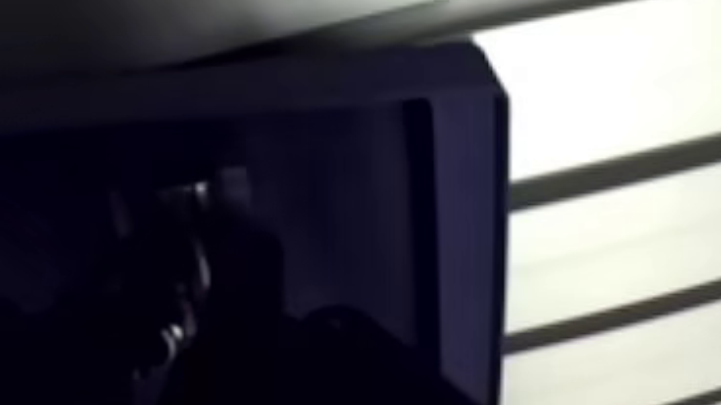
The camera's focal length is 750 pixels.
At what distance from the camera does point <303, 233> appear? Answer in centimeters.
18.4
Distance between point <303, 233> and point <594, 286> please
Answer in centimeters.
8.5
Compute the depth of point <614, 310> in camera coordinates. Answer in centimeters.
21.7
